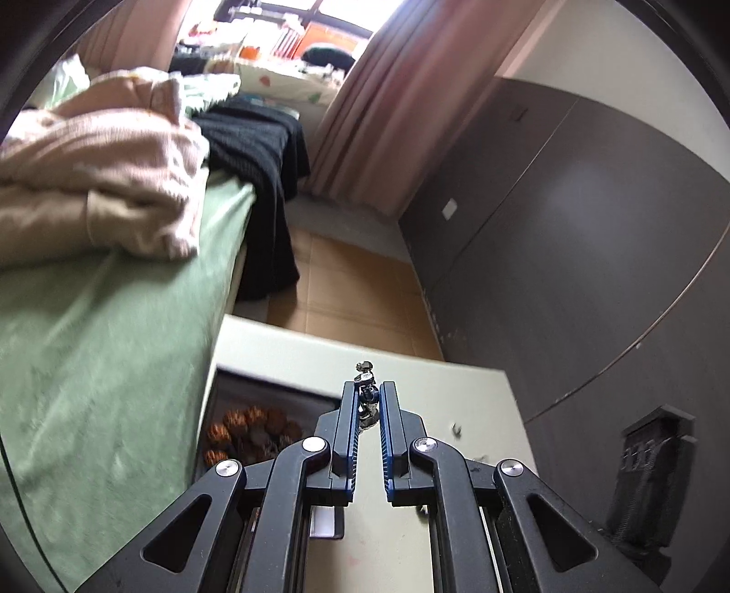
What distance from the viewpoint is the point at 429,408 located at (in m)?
0.321

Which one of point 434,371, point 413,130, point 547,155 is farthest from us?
point 413,130

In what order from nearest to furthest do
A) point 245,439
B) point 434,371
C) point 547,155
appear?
point 245,439 → point 434,371 → point 547,155

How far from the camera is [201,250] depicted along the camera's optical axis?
1.051 ft

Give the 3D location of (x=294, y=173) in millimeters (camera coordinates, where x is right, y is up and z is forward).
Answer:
(-272, 535, 923)

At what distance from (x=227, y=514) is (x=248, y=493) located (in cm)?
1.3

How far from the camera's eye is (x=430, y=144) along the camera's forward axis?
4.098 ft

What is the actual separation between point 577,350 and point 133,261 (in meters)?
0.909

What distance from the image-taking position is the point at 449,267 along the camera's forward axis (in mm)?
1170

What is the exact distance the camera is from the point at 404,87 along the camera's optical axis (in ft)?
3.360

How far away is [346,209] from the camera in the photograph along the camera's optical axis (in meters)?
1.509

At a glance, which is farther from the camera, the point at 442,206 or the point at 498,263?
the point at 442,206

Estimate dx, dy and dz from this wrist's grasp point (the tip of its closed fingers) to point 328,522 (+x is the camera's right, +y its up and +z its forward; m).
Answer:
(-0.028, -0.113, 0.031)

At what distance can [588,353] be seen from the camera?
550mm

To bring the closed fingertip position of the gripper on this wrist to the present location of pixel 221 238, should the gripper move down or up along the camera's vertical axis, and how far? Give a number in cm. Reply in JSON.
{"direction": "up", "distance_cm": 14.9}

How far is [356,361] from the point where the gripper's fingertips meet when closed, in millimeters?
189

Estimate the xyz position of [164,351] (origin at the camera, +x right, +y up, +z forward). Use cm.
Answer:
(-19.4, -3.3, 21.7)

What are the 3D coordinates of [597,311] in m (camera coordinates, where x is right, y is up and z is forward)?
(0.593, 0.013, 0.546)

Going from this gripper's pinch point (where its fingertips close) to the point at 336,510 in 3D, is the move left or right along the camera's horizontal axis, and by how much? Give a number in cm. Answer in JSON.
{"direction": "left", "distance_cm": 2.1}

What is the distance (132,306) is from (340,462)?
28.5cm

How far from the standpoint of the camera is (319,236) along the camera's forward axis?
1.245 metres

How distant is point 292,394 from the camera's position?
0.205m

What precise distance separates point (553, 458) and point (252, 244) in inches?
37.18

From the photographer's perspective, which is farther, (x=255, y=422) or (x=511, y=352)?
(x=511, y=352)

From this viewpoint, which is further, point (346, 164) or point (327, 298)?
point (346, 164)

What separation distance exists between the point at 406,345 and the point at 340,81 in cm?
135.0

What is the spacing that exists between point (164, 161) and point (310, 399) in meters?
0.370
